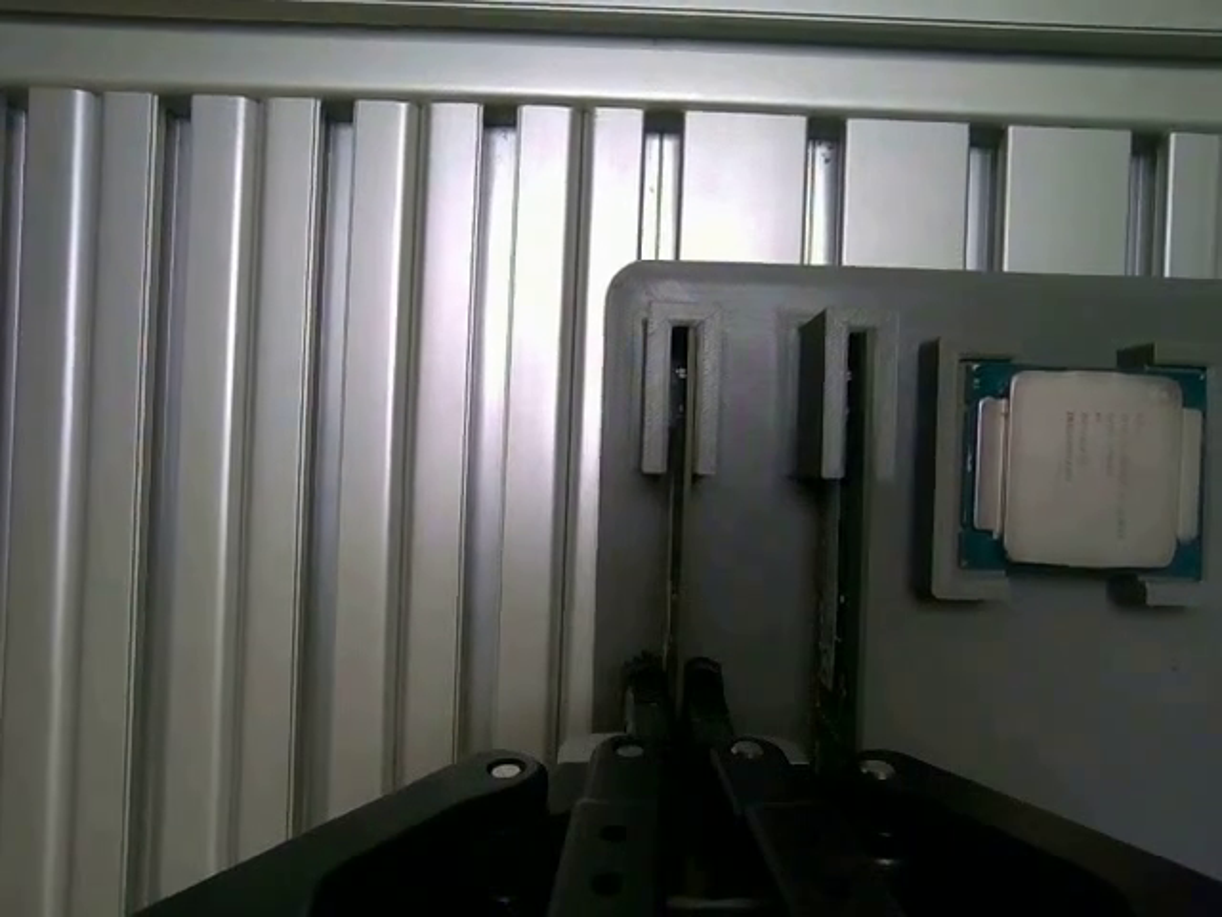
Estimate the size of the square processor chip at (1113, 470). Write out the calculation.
True size ≈ 5.0 cm
Edges: (964, 465), (1199, 473)
Size in pixels = √((1199 - 964)² + (473 - 465)²) = 235 px
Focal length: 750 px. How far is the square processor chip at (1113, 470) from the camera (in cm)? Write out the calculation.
Depth = focal length × true size / size in pixels = 750 × 5.0 / 235 = 16.0 cm
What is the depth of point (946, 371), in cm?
16.2
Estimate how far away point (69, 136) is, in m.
0.18
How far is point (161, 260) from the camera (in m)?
0.18
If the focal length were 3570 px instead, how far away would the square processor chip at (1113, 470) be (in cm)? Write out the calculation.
Depth = focal length × true size / size in pixels = 3570 × 5.0 / 235 = 76.0 cm
